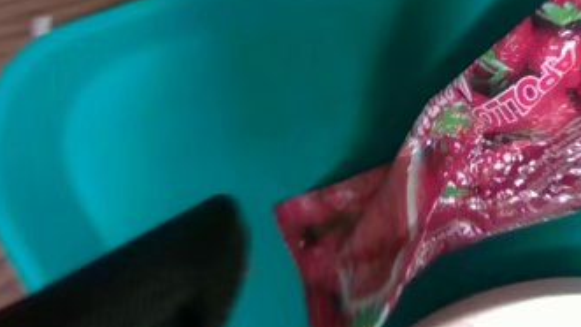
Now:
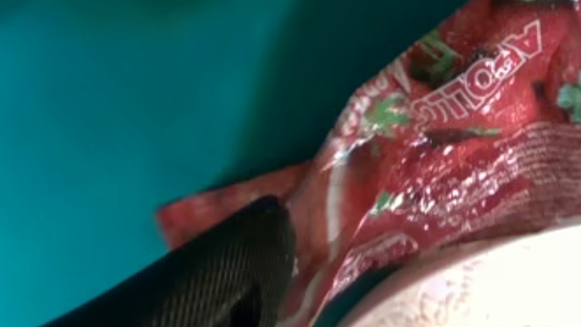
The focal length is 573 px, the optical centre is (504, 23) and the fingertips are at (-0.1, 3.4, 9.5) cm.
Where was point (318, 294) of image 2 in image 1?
[402, 269]
